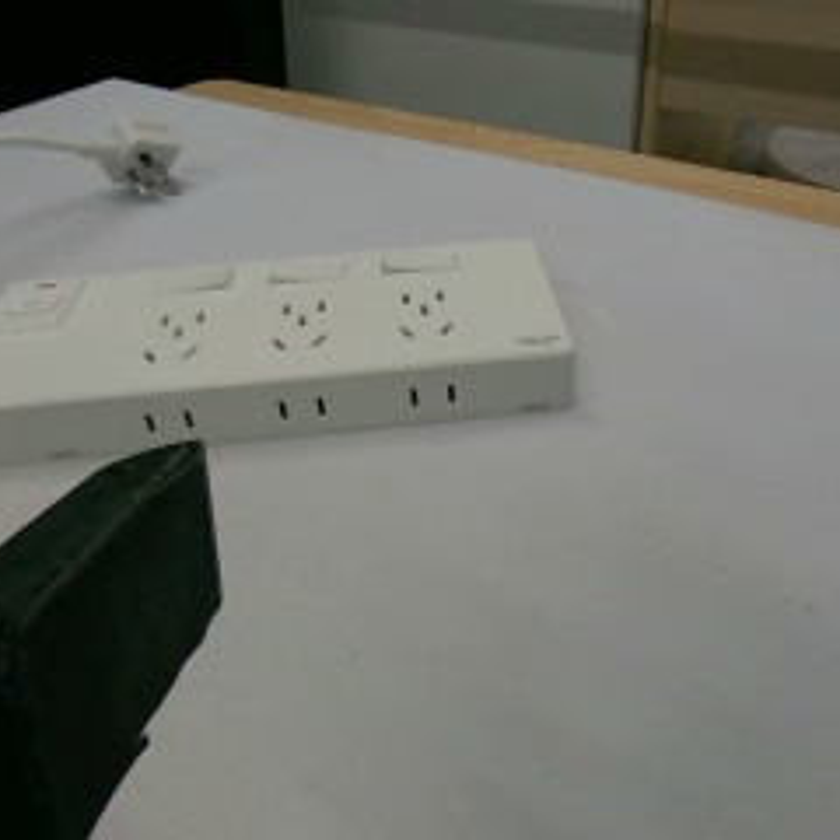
Determine the physical width of the plug at 141,148. (Unit: centimeters) Leave out the unit.
=> 4.4
What depth would a depth sensor at the camera report for the plug at 141,148 (centimeters)? Leave out the unit.
=> 40.8
